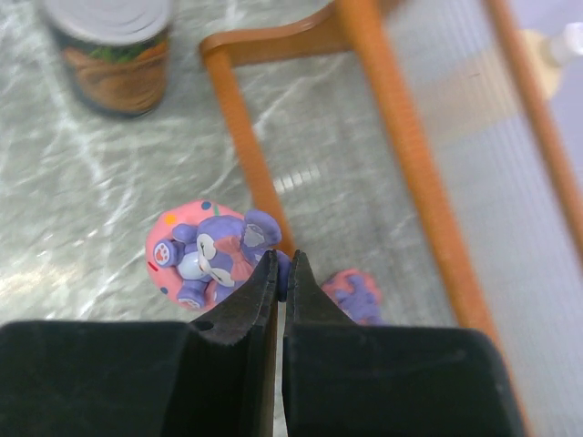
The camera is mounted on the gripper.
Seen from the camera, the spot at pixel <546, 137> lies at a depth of 25 centimetres.
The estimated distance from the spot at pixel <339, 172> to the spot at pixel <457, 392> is 34 centimetres.
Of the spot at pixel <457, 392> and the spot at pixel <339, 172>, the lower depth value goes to the spot at pixel <457, 392>.
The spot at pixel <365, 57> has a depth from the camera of 20 centimetres.
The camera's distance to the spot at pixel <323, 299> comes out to 9 centimetres.
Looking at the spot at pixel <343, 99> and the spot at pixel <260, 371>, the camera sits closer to the spot at pixel <260, 371>.
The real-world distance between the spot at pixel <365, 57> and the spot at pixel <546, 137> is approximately 15 centimetres.
